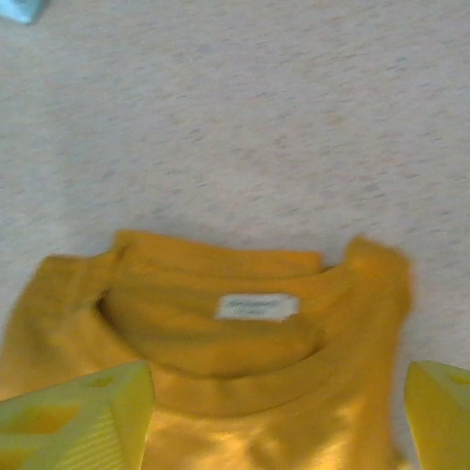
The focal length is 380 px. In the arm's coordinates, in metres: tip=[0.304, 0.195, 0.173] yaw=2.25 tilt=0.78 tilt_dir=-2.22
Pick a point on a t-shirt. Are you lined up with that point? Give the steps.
T-shirt: at (252, 397)
Going straight down, the gripper lands at: (324, 368)
Error right in the image ≈ -0.036 m
Error up in the image ≈ -0.014 m
Image right, in the arm's axes = (cos(yaw), sin(yaw)) = (cos(2.25), sin(2.25)) = (-0.628, 0.778)
Image up, in the arm's axes = (-sin(yaw), cos(yaw)) = (-0.778, -0.628)
Move = error right × image right + error up × image up = -0.036 × (-0.628, 0.778) + (-0.014) × (-0.778, -0.628) = (0.034, -0.019) m
Target = tip + move = (0.304, 0.195) + (0.034, -0.019) = (0.338, 0.176) m
Length of the move = √(0.034² + (-0.019)²) = 0.039 m
Lined up (within 0.02 m)? 0.039 ≥ 0.02, so no
